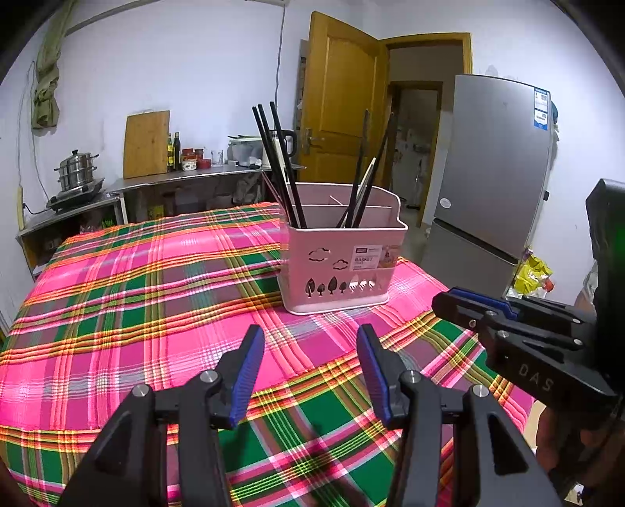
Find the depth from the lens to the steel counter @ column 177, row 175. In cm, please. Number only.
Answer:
111.9
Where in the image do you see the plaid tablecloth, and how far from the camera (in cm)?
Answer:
column 136, row 304, 26.4 centimetres
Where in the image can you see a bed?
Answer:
No bed visible.
